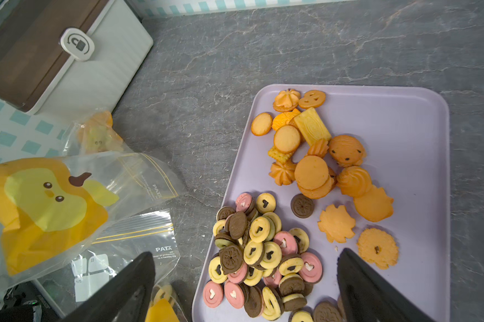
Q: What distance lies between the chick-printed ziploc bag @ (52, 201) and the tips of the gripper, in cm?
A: Something like 22.8cm.
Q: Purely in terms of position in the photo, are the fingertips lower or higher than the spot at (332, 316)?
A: The fingertips are higher in the photo.
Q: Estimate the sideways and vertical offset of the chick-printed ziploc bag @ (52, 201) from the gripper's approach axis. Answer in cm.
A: Move 20.4cm left and 3.7cm down.
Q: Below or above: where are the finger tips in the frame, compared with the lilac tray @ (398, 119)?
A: In the frame, the finger tips are below the lilac tray @ (398, 119).
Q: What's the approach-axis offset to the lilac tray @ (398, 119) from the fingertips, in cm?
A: Something like 20.2cm.
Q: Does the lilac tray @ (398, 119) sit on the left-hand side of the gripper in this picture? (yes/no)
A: no
